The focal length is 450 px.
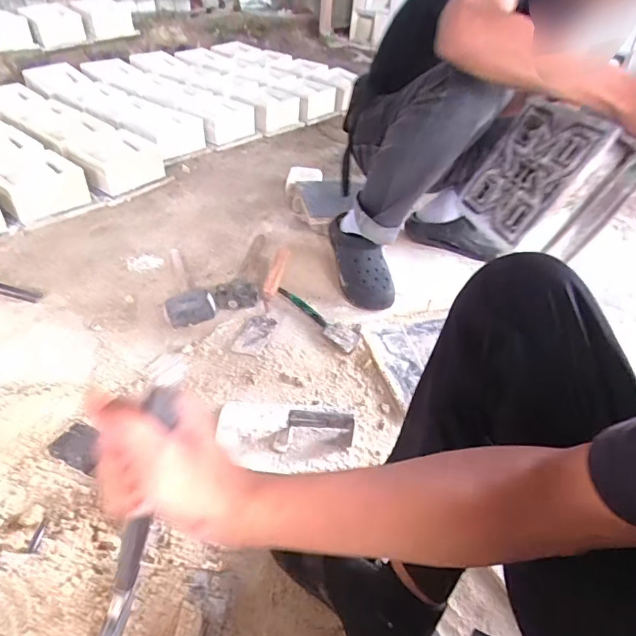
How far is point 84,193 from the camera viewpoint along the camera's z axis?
124.4cm

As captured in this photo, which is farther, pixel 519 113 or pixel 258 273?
pixel 258 273

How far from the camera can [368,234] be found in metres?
0.945

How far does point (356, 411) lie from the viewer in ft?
2.667

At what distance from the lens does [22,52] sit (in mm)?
1632

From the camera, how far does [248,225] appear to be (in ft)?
4.058

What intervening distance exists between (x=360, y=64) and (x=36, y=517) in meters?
2.348

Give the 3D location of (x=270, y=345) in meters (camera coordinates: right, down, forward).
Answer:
(-0.097, 0.055, 0.920)

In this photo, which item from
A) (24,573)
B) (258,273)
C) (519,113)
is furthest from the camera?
(258,273)

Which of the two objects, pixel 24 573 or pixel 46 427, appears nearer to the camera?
pixel 24 573

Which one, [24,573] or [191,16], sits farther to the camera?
[191,16]

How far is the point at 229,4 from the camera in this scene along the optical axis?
201.3cm

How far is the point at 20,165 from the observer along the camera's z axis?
122.6 centimetres

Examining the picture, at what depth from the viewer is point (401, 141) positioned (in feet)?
2.682

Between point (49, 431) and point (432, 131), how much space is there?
2.673ft

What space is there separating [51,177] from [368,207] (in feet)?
2.813

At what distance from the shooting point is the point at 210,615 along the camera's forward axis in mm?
547

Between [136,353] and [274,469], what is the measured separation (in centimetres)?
39.1

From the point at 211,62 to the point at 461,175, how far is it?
49.50 inches

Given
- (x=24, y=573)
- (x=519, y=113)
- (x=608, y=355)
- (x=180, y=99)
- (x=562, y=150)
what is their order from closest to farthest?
(x=608, y=355)
(x=24, y=573)
(x=562, y=150)
(x=519, y=113)
(x=180, y=99)

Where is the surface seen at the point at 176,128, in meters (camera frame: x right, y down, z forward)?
(-0.486, -0.651, 1.561)

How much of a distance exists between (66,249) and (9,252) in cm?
12.6

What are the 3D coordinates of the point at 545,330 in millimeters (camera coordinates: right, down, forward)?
(213, 12, 426)
